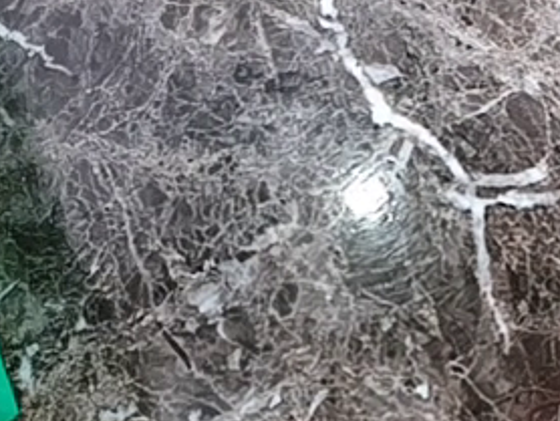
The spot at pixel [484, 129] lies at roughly 21.0 cm from the camera.
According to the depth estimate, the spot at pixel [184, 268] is 23.2 cm from the camera.
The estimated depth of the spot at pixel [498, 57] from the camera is 21.9 cm.
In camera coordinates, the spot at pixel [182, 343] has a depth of 22.1 cm.
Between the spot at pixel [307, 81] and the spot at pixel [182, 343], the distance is 10.1 cm.
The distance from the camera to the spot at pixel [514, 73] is 21.5 cm.
